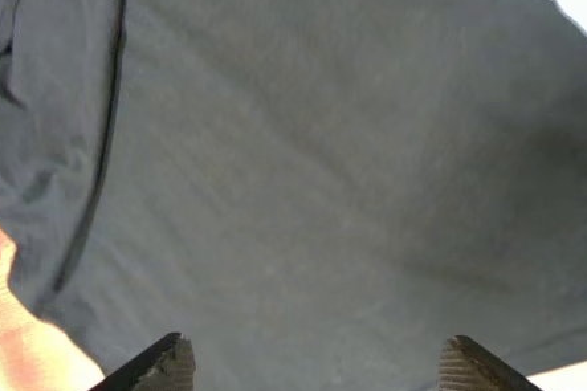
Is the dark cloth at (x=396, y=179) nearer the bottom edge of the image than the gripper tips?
no
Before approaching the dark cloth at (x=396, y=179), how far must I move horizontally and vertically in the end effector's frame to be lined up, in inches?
1.8 right; 0.9 down
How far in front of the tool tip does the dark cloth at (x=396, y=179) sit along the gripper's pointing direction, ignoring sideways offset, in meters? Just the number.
0.163
